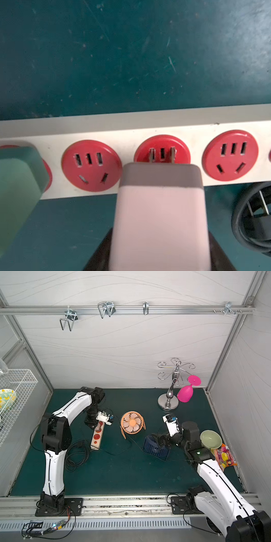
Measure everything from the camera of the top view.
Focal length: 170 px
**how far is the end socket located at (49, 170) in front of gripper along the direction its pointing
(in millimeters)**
27 mm

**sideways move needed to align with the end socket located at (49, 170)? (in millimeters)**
left 70 mm

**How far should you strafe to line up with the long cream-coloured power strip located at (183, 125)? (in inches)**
right 0.5 in

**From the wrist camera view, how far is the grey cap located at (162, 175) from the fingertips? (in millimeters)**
38 mm

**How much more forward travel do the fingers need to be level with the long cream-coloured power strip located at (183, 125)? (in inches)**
1.3 in

